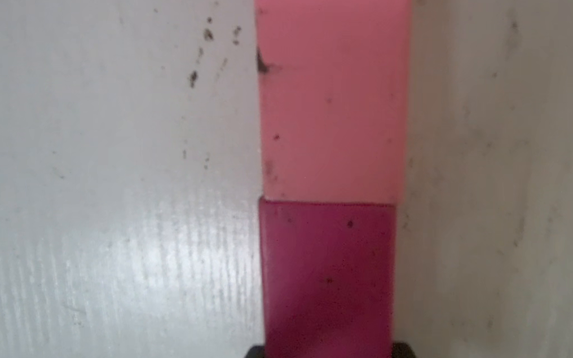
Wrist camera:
Estimate the camera's range to the surface at x=291, y=309. Report lengths in centimetres. Format: JSON
Answer:
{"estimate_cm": 8.4}
From the camera, how far is the surface at x=569, y=32, in centimetres? Format: JSON
Answer:
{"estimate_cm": 7.9}
What's the camera's distance to the surface at x=328, y=335, in centimetres? Format: JSON
Answer:
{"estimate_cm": 8.4}
Estimate how far from the lens the surface at x=118, y=53 is. Report lengths in centimetres. Format: JSON
Answer:
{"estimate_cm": 9.7}
The surface at x=67, y=133 is how far from the camera, in centimetres? Format: JSON
Answer:
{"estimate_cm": 10.5}
What's the as-the-crow-flies distance from the surface at x=291, y=309 to the surface at x=569, y=32, in centimetres? Format: JSON
Answer:
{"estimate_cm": 8.5}
